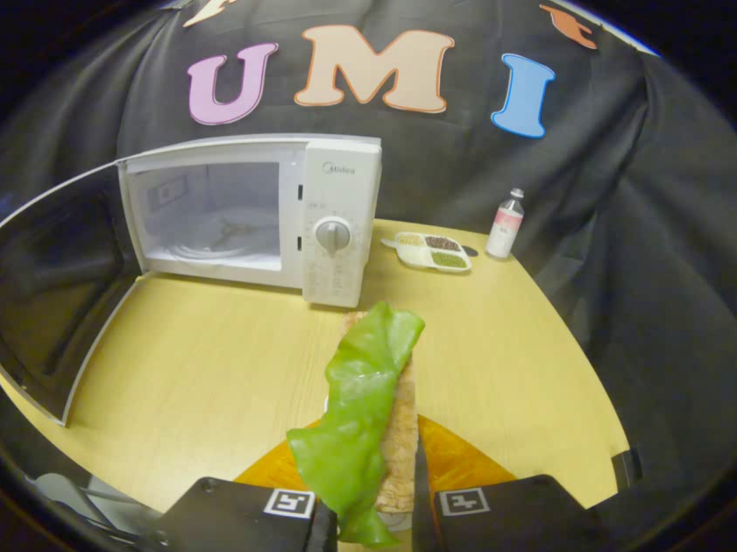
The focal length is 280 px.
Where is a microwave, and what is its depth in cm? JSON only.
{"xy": [228, 208], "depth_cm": 47.2}
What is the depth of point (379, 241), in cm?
60.7
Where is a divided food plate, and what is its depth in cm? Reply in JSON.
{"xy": [427, 251], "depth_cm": 57.6}
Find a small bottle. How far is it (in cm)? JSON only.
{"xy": [508, 216], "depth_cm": 55.1}
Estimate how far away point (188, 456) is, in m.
0.192
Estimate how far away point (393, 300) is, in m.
0.445
